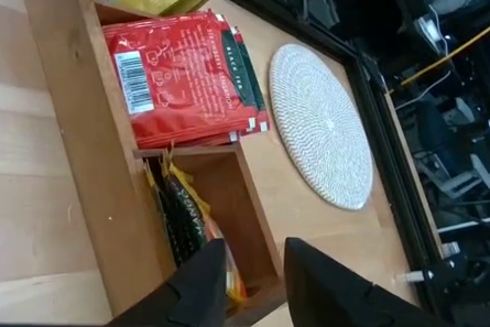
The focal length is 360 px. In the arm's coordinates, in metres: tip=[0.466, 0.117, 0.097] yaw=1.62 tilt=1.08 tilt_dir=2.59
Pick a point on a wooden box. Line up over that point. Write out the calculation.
Wooden box: pixel (94, 178)
Where the gripper would land: (88, 294)
Error right in the image ≈ -0.015 m
Error up in the image ≈ 0.051 m
Image right, in the arm's axes = (cos(yaw), sin(yaw)) = (cos(1.62), sin(1.62)) = (-0.049, 0.999)
Image up, in the arm's axes = (-sin(yaw), cos(yaw)) = (-0.999, -0.049)
Move = error right * image right + error up * image up = -0.015 * (-0.049, 0.999) + 0.051 * (-0.999, -0.049) = (-0.050, -0.017) m
Goal = tip + move = (0.466, 0.117) + (-0.050, -0.017) = (0.416, 0.100) m
Distance to move = sqrt((-0.050)^2 + (-0.017)^2) = 0.053 m
Lined up to begin with (within 0.02 m)? 0.053 >= 0.02, so no
